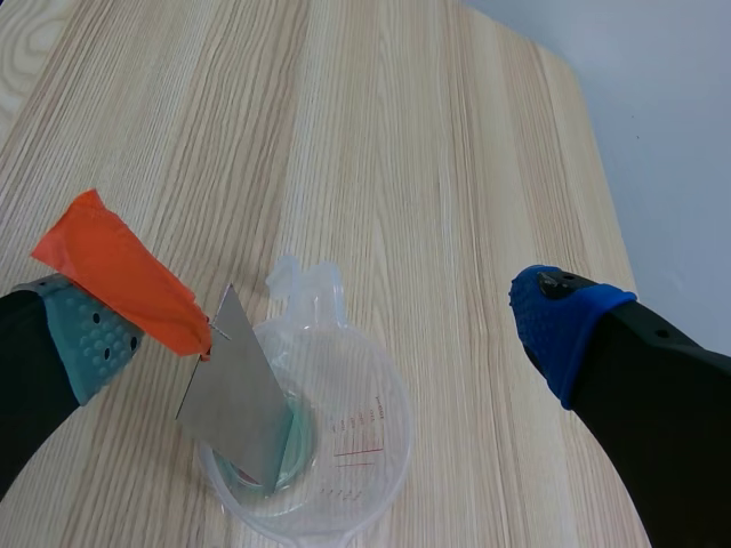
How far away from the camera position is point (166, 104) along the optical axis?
31.9 cm

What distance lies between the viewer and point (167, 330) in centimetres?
9.7

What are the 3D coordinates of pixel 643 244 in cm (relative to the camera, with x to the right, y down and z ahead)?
(44.1, -4.3, 71.9)

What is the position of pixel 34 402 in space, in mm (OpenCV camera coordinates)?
(-61, 24, 80)

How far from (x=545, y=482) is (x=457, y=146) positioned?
30.6cm

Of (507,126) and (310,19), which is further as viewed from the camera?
(507,126)

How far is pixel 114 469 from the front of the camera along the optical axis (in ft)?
0.718

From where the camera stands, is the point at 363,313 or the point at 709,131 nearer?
the point at 363,313

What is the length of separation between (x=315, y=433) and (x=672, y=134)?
24.87 inches

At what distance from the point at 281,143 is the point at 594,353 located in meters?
0.310

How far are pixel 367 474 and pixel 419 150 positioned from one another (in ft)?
0.987

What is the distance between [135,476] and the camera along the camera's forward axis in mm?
221

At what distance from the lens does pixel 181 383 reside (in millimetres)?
249

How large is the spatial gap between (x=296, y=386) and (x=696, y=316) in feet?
2.446

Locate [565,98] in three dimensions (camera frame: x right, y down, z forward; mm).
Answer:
(257, -229, 589)

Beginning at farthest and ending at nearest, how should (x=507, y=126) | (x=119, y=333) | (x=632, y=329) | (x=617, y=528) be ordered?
(x=507, y=126), (x=617, y=528), (x=119, y=333), (x=632, y=329)

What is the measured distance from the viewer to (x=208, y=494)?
23.2cm

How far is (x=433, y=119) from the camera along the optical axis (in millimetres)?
444

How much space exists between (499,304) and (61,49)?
376mm

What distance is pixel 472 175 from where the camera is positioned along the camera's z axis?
43.5 centimetres

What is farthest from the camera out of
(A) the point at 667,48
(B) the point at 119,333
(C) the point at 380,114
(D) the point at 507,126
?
(A) the point at 667,48

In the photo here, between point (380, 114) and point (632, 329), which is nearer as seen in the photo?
point (632, 329)

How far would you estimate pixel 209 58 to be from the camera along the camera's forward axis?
0.354 meters
